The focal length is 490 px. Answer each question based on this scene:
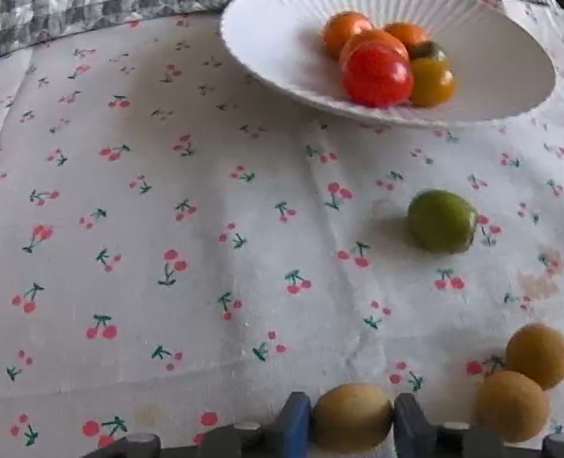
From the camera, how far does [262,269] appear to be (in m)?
0.208

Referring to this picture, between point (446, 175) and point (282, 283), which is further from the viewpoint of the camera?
point (446, 175)

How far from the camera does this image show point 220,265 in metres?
0.210

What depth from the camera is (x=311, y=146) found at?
259 millimetres

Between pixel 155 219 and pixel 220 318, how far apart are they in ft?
0.213

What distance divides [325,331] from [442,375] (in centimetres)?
4.9

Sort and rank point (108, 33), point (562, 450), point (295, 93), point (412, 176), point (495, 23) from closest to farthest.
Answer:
point (562, 450) < point (295, 93) < point (412, 176) < point (495, 23) < point (108, 33)

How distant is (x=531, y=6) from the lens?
0.378m

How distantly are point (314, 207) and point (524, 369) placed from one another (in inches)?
4.75

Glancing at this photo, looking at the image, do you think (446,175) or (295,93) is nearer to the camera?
(295,93)

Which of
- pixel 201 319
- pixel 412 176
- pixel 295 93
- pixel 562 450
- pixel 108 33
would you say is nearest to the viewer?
pixel 562 450

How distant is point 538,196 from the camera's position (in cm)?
24.3

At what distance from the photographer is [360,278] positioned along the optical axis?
0.679 ft

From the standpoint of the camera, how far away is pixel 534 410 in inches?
5.68

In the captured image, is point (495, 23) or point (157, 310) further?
point (495, 23)

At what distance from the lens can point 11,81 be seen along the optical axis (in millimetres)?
322

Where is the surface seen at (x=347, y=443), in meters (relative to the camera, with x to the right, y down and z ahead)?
(0.018, 0.064, 0.135)

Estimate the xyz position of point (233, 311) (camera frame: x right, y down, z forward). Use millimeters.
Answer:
(-20, 33, 195)

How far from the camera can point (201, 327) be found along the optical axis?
0.191m

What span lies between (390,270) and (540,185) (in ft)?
0.367

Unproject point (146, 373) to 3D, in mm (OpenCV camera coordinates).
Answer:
(-53, 54, 178)

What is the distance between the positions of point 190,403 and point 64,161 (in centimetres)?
16.4

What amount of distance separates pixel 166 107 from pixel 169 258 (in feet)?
0.377
